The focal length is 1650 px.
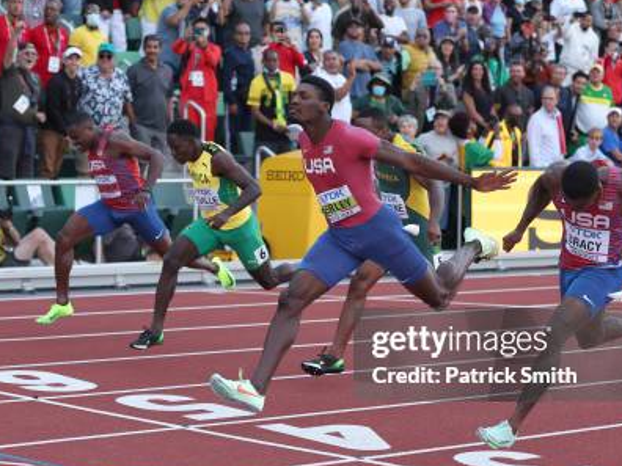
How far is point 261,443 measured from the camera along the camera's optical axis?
9626 mm

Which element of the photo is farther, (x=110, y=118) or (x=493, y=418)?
(x=110, y=118)

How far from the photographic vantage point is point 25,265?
18.7 meters

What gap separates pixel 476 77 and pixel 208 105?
4.25 meters

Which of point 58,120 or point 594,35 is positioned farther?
point 594,35

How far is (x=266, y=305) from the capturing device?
17.6 meters

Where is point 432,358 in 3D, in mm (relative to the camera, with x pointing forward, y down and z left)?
(14047, 1067, -1033)

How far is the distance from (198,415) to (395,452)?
1609 mm

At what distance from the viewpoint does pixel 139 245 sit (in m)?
20.0

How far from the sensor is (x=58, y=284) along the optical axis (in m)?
14.6

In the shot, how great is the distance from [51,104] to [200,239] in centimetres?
605

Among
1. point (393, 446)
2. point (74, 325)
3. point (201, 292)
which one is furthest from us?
point (201, 292)

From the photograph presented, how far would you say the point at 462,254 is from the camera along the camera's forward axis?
36.3 feet

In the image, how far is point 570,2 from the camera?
2739 cm

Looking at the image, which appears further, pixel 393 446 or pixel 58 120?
pixel 58 120

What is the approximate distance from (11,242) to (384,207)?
8965mm

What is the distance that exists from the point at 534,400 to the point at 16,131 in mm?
10793

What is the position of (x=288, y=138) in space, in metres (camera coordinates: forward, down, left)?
(21.46, -1.22, 0.30)

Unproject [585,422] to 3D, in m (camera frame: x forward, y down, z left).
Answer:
(10.65, 1.22, -1.76)

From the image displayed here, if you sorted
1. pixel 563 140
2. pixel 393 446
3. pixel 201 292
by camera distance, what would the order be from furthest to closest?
pixel 563 140 → pixel 201 292 → pixel 393 446

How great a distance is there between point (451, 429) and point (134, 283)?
9.43m

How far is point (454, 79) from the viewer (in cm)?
2361

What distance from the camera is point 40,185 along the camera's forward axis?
1874cm
